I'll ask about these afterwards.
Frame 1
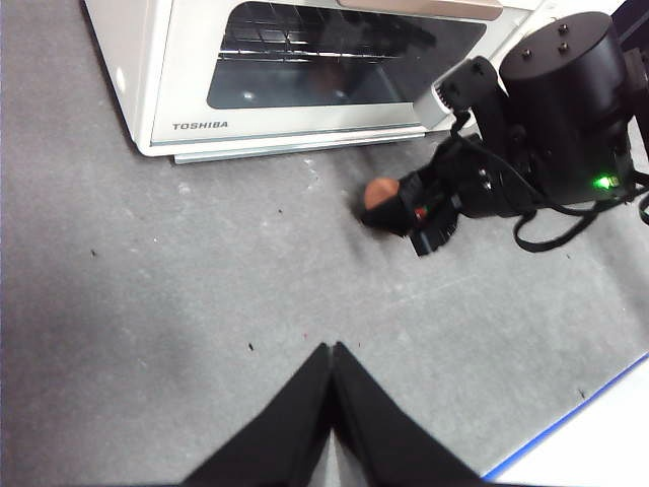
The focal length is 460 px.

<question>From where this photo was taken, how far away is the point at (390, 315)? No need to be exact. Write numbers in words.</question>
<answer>three hundred ninety millimetres</answer>
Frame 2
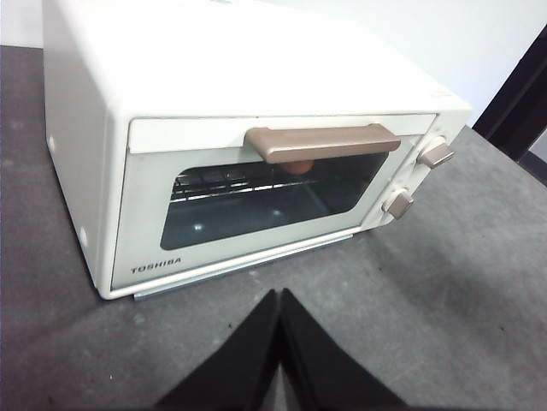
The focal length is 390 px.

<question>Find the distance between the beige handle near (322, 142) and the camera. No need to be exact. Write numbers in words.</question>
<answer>two hundred seventy-one millimetres</answer>
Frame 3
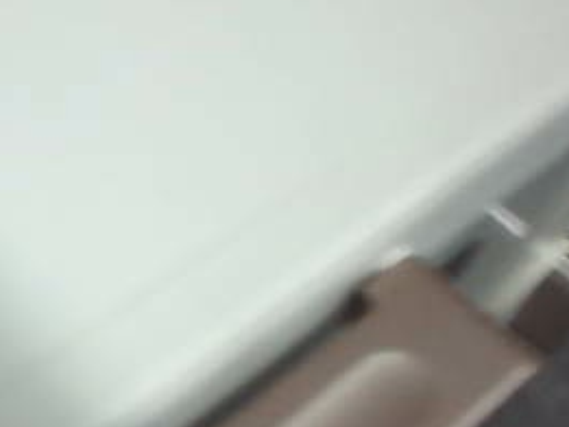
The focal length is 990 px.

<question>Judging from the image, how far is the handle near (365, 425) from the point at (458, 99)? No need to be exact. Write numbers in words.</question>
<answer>fifty-six millimetres</answer>
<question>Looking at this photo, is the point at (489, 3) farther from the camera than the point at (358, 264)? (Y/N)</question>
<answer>Y</answer>
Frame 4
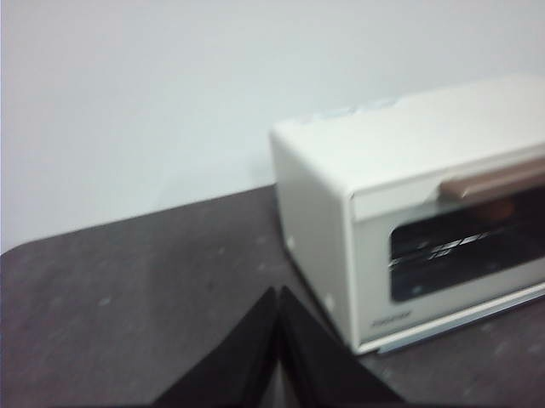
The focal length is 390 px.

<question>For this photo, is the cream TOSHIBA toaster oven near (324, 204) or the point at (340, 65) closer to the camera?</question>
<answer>the cream TOSHIBA toaster oven near (324, 204)</answer>
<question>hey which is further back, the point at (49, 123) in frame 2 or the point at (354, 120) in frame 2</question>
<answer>the point at (49, 123) in frame 2</answer>
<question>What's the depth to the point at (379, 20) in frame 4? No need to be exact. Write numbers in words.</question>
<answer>six hundred ninety-one millimetres</answer>
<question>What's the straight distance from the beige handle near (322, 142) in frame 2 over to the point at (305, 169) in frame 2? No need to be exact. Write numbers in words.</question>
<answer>sixty millimetres</answer>
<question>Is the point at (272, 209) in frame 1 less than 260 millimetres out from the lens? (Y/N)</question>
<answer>N</answer>
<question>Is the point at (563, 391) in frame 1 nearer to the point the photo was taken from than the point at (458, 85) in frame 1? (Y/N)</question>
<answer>N</answer>
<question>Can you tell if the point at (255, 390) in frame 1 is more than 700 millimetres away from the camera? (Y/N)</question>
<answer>N</answer>
